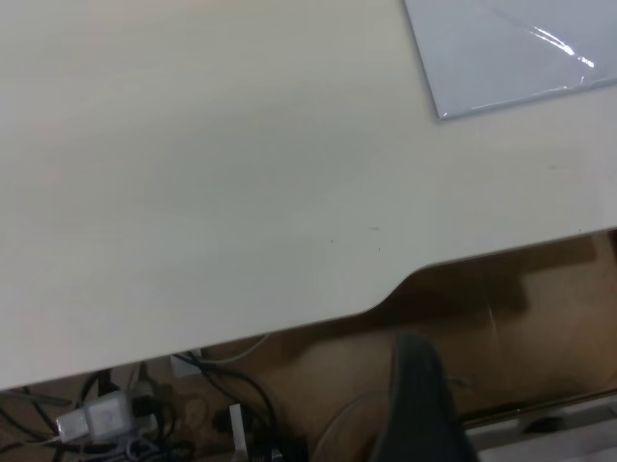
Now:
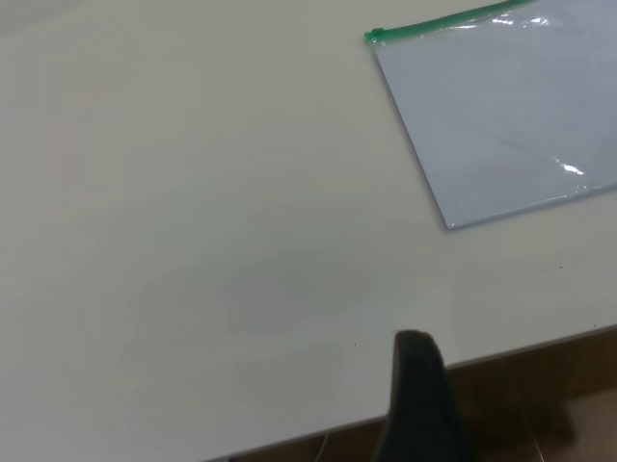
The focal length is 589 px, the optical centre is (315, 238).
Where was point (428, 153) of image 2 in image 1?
[425, 28]
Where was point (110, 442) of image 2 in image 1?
[76, 330]
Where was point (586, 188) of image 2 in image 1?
[591, 80]
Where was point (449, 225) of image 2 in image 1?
[441, 115]
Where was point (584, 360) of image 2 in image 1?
hidden
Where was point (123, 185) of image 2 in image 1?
[76, 47]
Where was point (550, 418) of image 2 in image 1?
[507, 289]
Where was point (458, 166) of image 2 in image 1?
[456, 45]
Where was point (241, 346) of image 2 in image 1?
[213, 238]
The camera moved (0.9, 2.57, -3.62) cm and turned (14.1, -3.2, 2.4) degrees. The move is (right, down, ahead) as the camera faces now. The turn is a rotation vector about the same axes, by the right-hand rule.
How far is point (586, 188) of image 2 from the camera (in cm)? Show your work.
In image 1: (591, 80)
Lens distortion: small
Without the rotation = (591, 80) rotated by (-14.1, 3.2, -2.4) degrees = (617, 215)
Parallax in x = 617 − 586 = 31 px
Pixels from centre = 617 − 315 = 302 px
Depth = (focal length × move right − pixels from centre × move ahead) / parallax = (589 × 0.9 − 302 × (-3.62)) / 31 = (530.1 − (-1093.24)) / 31 = 1623.34 / 31 = 52.4 cm
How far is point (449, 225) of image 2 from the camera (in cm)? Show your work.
In image 1: (441, 115)
Lens distortion: small
Without the rotation = (441, 115) rotated by (-14.1, 3.2, -2.4) degrees = (471, 255)
Parallax in y = 255 − 225 = 30 px
Pixels from centre = 255 − 238 = 17 px
Depth = (focal length × move down − pixels from centre × move ahead) / parallax = (589 × 2.57 − 17 × (-3.62)) / 30 = (1513.73 − (-61.54)) / 30 = 1575.27 / 30 = 52.5 cm
